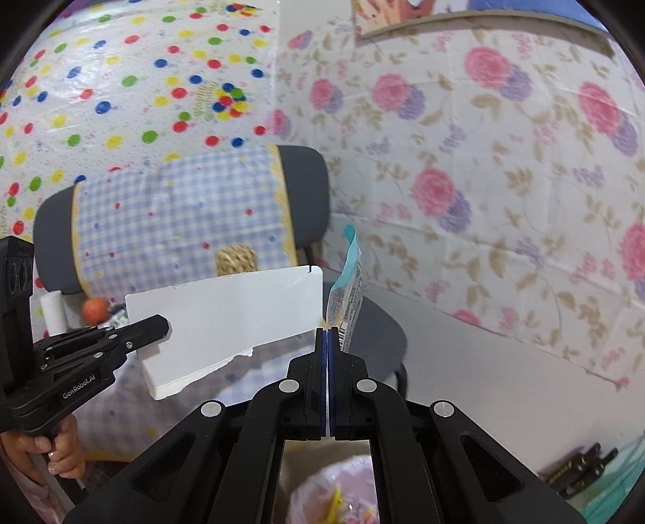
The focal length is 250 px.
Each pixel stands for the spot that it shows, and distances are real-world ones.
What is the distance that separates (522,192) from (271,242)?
56.4cm

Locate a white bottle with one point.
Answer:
(53, 312)

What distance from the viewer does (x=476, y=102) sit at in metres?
0.34

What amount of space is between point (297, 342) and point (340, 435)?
32.5 centimetres

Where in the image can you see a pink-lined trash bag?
(339, 496)

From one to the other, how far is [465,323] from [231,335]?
0.51 m

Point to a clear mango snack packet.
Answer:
[347,294]

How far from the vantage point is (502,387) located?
1.491ft

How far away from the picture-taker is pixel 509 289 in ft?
1.36

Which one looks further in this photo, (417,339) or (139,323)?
(417,339)

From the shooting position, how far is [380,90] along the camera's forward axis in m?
0.49

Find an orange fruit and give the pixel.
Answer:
(95, 310)

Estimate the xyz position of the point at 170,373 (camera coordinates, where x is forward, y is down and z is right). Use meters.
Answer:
(0.176, 0.088, -0.136)

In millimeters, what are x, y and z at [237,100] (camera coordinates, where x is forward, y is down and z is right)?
(684, -619, -310)

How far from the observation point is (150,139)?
539mm

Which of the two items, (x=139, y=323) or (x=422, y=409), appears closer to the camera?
(x=422, y=409)

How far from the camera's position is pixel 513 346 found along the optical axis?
1.389ft

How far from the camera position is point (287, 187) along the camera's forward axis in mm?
575

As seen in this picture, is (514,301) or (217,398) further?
(514,301)

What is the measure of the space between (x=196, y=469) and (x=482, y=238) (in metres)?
0.55

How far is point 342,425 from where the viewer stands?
0.209ft
